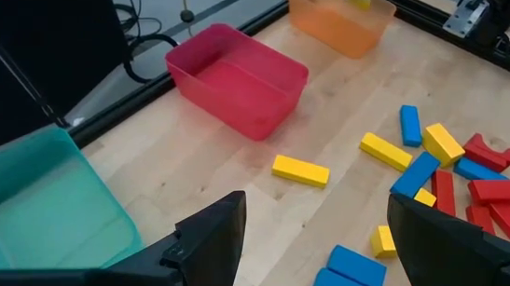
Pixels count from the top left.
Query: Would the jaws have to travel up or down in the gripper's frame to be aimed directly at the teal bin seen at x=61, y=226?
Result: down
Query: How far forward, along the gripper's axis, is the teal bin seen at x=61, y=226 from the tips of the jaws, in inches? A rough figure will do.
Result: around 8 in
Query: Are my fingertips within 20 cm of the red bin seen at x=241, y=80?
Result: no
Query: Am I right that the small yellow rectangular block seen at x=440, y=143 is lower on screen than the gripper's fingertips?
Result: no
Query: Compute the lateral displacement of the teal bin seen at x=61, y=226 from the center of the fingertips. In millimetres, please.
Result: left: 273 mm
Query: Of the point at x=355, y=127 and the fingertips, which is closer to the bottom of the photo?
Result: the fingertips
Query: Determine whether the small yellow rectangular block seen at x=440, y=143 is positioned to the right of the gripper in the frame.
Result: yes
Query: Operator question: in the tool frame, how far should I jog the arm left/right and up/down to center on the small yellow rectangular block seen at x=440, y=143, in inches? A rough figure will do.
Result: right: 8 in, then down: 3 in
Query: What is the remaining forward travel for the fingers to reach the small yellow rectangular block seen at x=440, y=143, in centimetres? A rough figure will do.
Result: around 33 cm
